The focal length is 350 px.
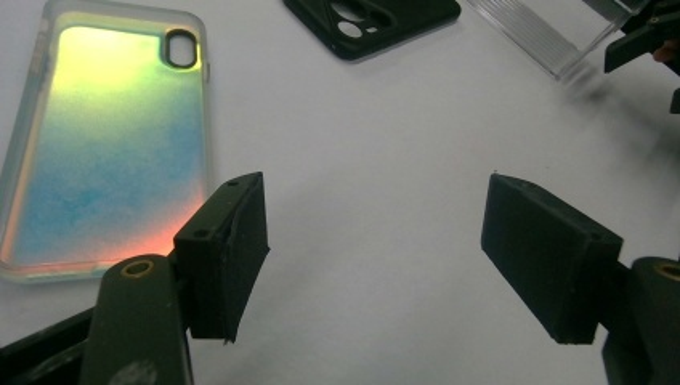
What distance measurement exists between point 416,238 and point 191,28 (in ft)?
0.589

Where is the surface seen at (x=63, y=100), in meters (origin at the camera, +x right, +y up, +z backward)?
(-0.127, 0.042, -0.158)

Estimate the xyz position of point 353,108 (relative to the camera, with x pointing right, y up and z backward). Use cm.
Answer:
(0.8, 5.3, -22.0)

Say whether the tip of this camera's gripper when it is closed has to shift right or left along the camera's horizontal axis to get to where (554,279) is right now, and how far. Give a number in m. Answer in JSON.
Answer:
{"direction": "right", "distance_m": 0.037}

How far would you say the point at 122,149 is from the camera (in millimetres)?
156

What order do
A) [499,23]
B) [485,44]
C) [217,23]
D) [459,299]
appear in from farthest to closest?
[499,23] → [485,44] → [217,23] → [459,299]

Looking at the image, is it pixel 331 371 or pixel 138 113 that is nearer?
pixel 331 371

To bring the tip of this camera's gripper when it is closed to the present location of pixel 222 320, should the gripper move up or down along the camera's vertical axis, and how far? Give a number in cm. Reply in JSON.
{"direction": "down", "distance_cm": 2.4}

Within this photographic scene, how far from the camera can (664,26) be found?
0.287 m

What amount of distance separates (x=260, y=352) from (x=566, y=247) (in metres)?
0.113

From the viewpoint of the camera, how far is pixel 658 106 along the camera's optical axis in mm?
380

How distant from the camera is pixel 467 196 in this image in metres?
0.216

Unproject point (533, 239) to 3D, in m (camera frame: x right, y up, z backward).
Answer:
(0.046, -0.011, -0.083)

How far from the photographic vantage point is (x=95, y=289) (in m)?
0.127

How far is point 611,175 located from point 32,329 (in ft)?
1.220

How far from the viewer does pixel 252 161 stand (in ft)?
0.579

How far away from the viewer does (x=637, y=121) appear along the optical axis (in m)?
0.347

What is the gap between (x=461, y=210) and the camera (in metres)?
0.208

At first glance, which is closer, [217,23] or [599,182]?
[217,23]

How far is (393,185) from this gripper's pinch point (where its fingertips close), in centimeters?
9.1

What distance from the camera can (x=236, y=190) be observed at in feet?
0.298

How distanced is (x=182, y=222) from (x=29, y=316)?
0.057 m

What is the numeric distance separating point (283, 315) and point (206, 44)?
161mm

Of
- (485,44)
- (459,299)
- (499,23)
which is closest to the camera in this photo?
(459,299)

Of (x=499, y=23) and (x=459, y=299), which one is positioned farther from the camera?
(x=499, y=23)

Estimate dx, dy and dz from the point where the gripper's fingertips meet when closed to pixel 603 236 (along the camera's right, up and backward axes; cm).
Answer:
(4.3, -0.7, 4.3)

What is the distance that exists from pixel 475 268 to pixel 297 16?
0.204m
